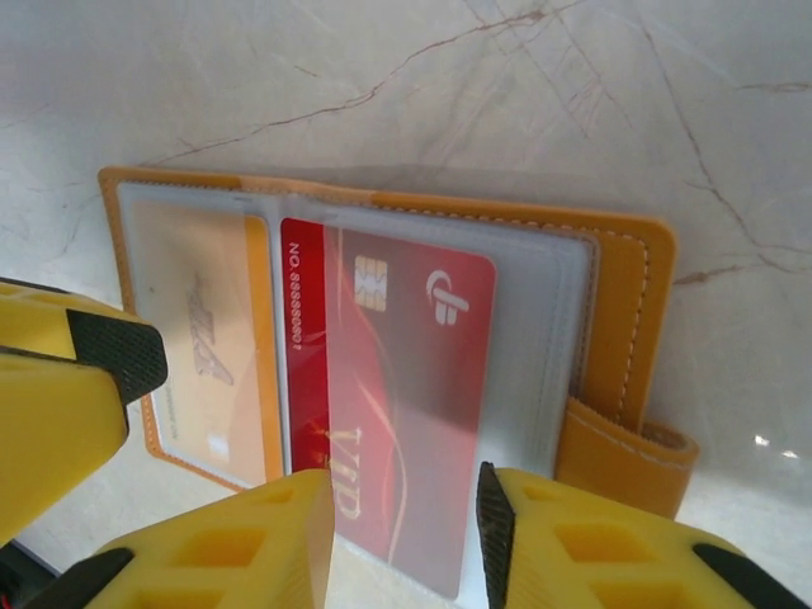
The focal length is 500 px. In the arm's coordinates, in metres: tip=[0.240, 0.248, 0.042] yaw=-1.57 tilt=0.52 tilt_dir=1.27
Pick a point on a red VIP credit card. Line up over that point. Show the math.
Red VIP credit card: at (393, 393)
Spot straight below the gripper: (446, 447)
Error right in the picture ≈ -0.013 m
Error up in the picture ≈ 0.009 m
Picture right, in the arm's axes = (cos(yaw), sin(yaw)) = (cos(-1.57), sin(-1.57)) = (0.001, -1.000)
Picture up, in the arm's axes = (-sin(yaw), cos(yaw)) = (1.000, 0.001)
Move = error right * picture right + error up * picture up = -0.013 * (0.001, -1.000) + 0.009 * (1.000, 0.001) = (0.009, 0.013) m
Target = tip + move = (0.240, 0.248) + (0.009, 0.013) = (0.249, 0.261) m
Distance to move = sqrt(0.009^2 + 0.013^2) = 0.016 m
Lined up to begin with (within 0.02 m)? 0.016 < 0.02, so yes
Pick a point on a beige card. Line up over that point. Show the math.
Beige card: at (197, 330)
Spot straight below the gripper: (446, 447)
Error right in the picture ≈ -0.081 m
Error up in the picture ≈ 0.012 m
Picture right, in the arm's axes = (cos(yaw), sin(yaw)) = (cos(-1.57), sin(-1.57)) = (0.001, -1.000)
Picture up, in the arm's axes = (-sin(yaw), cos(yaw)) = (1.000, 0.001)
Move = error right * picture right + error up * picture up = -0.081 * (0.001, -1.000) + 0.012 * (1.000, 0.001) = (0.012, 0.081) m
Target = tip + move = (0.240, 0.248) + (0.012, 0.081) = (0.252, 0.329) m
Distance to move = sqrt(0.012^2 + 0.081^2) = 0.082 m
Lined up to begin with (within 0.02 m)? 0.082 >= 0.02, so no
